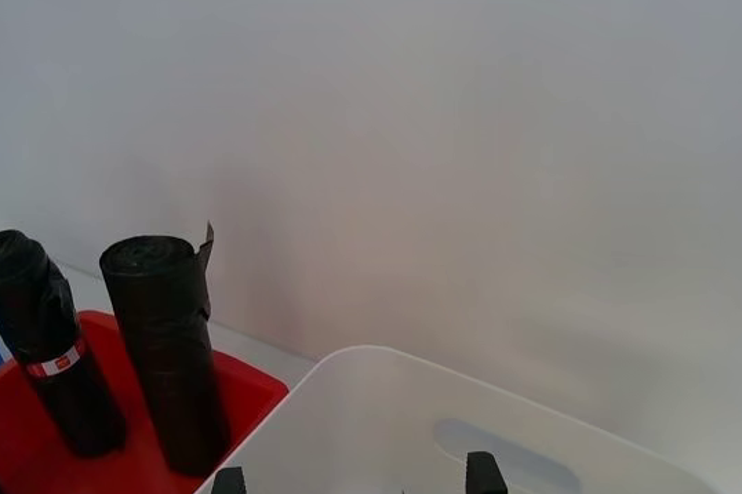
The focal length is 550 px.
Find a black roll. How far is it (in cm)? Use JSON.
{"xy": [22, 290], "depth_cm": 28.0}
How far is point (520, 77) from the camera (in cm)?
24.8
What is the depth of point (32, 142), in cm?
45.9
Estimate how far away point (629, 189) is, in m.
0.254
